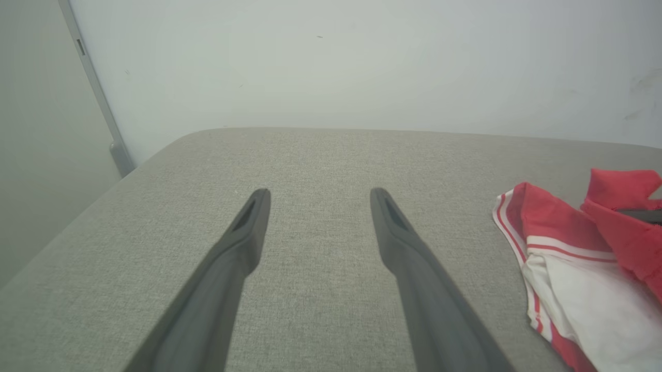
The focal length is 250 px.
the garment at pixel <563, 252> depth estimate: 21.9 centimetres
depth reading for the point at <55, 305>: 20.4 centimetres
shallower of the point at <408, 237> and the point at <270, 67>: the point at <408, 237>
